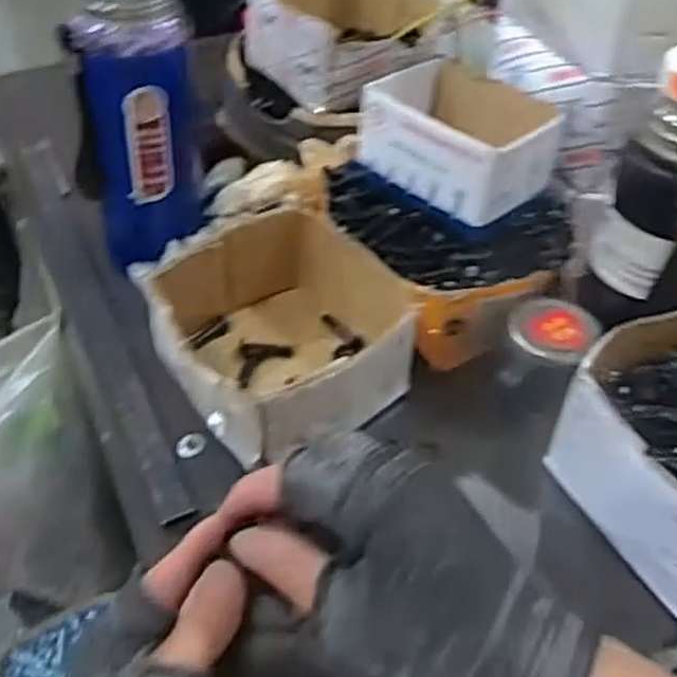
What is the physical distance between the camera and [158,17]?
1.646 ft

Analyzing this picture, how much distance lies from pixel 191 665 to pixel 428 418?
254 mm

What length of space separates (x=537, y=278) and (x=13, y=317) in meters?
0.564

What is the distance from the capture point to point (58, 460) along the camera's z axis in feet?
2.394

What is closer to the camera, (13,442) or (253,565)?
(253,565)

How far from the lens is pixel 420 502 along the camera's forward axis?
11.94 inches

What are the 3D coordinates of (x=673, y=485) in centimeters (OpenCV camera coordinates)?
(16.8, 7.2, 40.6)

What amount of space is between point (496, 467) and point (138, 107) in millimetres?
330

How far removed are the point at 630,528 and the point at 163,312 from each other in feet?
0.972

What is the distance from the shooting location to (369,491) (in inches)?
11.73

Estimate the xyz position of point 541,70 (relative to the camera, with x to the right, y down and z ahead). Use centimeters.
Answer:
(14.7, -19.5, 55.6)

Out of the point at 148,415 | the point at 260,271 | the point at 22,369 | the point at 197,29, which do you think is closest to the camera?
the point at 148,415

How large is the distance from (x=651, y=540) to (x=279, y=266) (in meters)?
0.300

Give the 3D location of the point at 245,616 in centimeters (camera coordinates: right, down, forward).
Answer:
(-3.9, 11.7, 35.1)

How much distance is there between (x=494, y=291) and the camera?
0.528 m

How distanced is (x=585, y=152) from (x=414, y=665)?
0.395m

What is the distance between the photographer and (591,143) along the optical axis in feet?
1.795

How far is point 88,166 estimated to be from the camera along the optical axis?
0.550 metres

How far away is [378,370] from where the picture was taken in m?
0.496

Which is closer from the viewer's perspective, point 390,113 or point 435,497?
point 435,497

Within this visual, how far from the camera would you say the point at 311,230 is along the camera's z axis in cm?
54.7

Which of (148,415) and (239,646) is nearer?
(239,646)

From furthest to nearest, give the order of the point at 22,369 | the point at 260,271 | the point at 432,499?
the point at 22,369
the point at 260,271
the point at 432,499
